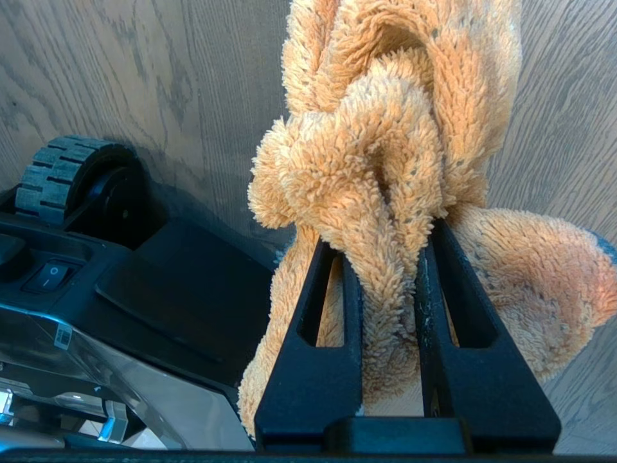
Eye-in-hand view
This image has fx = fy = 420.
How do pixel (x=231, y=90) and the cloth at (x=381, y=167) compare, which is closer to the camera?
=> The cloth at (x=381, y=167)
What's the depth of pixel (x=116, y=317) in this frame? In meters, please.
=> About 0.326 meters
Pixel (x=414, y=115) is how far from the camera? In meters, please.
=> About 0.085 meters
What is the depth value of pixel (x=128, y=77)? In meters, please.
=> About 0.449 meters
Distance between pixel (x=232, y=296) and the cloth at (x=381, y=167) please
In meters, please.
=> About 0.387 meters
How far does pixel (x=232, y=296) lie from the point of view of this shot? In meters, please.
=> About 0.458 meters
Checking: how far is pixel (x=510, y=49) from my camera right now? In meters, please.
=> About 0.091 meters
